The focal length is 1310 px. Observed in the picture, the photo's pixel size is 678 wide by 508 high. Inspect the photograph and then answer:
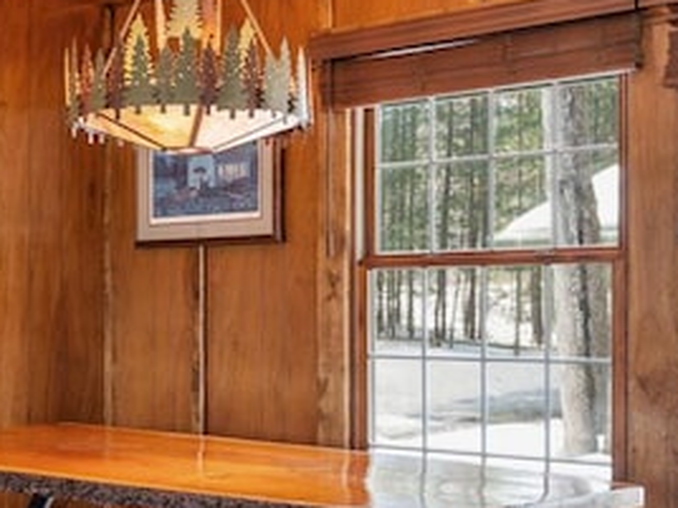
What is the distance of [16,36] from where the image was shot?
5302 mm

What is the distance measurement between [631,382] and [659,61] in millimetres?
1002

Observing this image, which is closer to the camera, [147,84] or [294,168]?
[147,84]

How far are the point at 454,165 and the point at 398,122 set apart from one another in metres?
0.30

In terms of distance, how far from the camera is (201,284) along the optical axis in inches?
208

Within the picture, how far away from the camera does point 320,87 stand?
4.92 m

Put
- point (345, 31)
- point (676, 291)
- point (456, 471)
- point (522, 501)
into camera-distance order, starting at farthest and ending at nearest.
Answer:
1. point (345, 31)
2. point (676, 291)
3. point (456, 471)
4. point (522, 501)

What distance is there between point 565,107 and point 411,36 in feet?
2.00

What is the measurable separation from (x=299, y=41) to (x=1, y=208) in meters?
1.37

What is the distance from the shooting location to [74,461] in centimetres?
364

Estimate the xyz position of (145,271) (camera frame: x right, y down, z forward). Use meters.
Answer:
(-0.82, 0.07, 5.48)

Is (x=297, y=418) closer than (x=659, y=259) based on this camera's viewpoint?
No

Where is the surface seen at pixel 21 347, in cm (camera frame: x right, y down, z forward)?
(-129, 38, 524)

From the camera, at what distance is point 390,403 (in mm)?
4787

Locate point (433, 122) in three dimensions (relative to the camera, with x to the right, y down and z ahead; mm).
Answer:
(336, -467, 4740)

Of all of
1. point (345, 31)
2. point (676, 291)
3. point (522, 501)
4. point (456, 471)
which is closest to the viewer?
point (522, 501)

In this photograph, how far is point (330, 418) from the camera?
4.85m

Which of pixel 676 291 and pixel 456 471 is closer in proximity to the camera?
pixel 456 471

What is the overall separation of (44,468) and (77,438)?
2.48 ft

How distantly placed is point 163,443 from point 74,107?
1.19m

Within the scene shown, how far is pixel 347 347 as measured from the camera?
15.9 feet

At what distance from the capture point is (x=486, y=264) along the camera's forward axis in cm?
455

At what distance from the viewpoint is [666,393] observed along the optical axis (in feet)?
13.4
